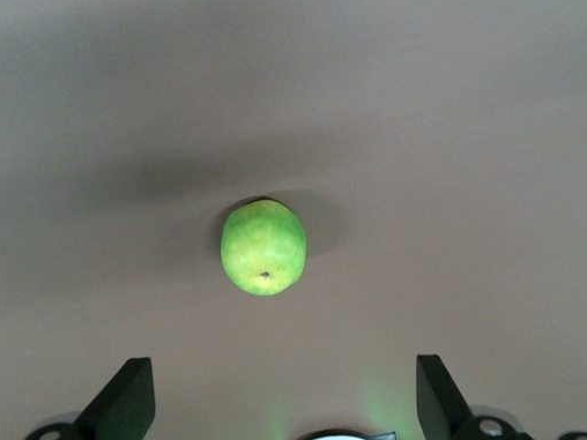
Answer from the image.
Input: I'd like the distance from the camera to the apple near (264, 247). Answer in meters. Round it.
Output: 0.38 m
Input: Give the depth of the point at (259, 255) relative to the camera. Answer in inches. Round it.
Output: 15 in
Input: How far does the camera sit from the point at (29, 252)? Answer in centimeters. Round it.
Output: 45 cm
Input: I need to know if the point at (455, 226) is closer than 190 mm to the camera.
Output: nope
